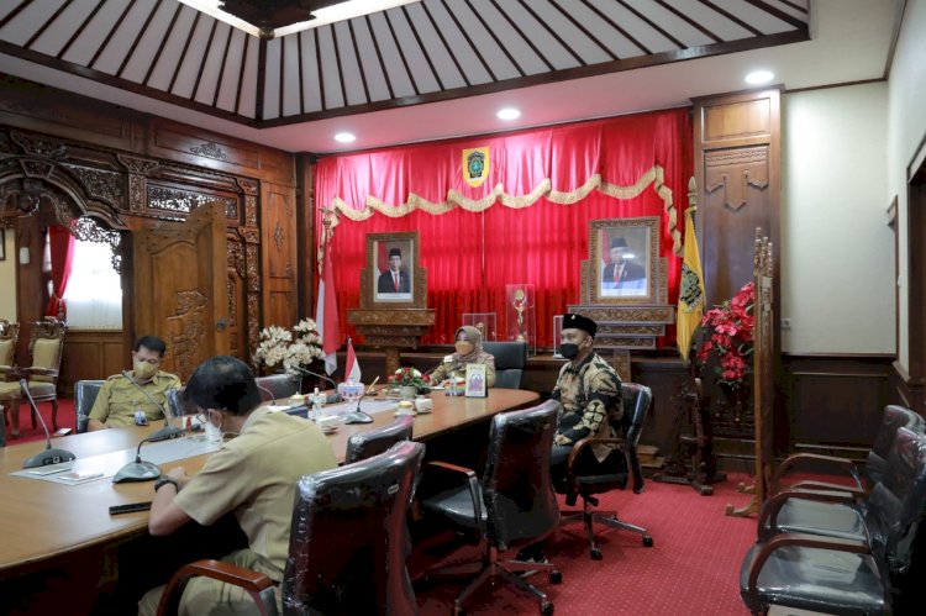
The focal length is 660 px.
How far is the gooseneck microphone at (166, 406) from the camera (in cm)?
292.0
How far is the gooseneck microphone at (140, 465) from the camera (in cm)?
222.5
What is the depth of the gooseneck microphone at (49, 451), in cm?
243.4
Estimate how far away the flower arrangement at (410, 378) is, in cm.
435.2
